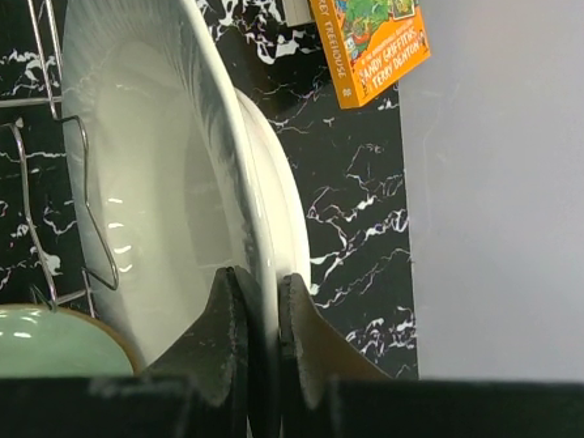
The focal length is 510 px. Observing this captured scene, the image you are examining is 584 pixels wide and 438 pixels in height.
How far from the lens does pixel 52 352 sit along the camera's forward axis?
0.26 metres

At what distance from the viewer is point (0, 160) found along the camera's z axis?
0.27 m

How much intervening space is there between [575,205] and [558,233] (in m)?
0.03

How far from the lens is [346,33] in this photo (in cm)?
40.5

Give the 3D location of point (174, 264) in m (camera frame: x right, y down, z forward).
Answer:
(-0.050, 0.019, 0.216)

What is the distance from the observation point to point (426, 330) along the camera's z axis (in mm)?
639

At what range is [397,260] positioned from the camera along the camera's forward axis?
60.1 centimetres

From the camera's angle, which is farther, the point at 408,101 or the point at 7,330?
the point at 408,101

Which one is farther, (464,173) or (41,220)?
(464,173)

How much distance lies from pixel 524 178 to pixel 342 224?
18.5cm

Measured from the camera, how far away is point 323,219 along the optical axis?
0.49 m

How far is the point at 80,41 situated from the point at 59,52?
0.399 ft

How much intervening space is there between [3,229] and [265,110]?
224 mm

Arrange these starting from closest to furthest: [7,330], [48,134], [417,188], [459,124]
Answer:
[7,330] < [48,134] < [459,124] < [417,188]

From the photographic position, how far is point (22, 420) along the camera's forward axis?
0.105ft

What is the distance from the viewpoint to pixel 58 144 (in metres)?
0.30

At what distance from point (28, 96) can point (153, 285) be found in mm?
142

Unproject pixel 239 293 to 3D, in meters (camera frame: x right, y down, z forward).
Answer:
(-0.012, 0.018, 0.121)

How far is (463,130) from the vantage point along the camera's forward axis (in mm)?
543

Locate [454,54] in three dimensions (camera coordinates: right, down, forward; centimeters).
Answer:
(16.6, -16.9, 52.8)

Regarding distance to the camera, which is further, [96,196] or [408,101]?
[408,101]

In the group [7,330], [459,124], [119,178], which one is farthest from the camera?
[459,124]

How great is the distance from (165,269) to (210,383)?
0.514ft
